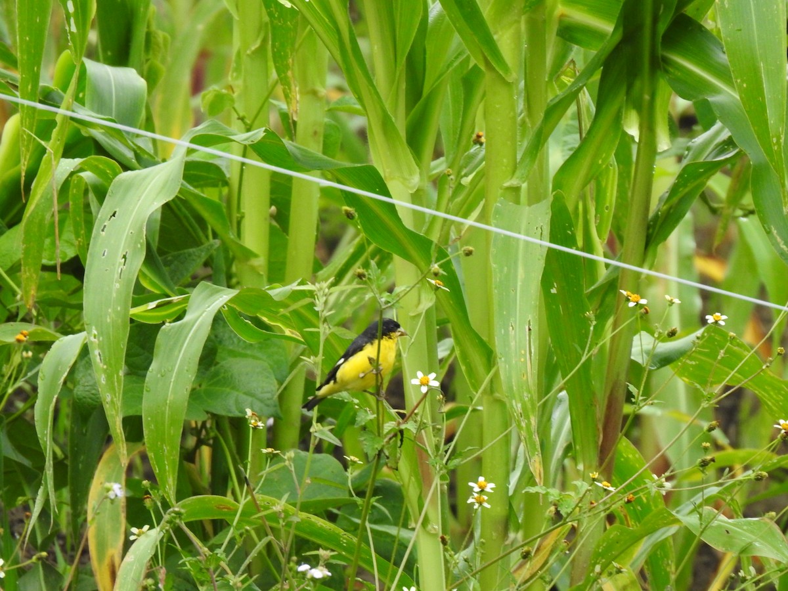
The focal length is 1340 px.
The broad green leaf at (119, 275) is how far from the camera?
[A] 115.2 centimetres
[B] 207.2 centimetres
[C] 64.0 centimetres
[D] 35.6 centimetres
=> A
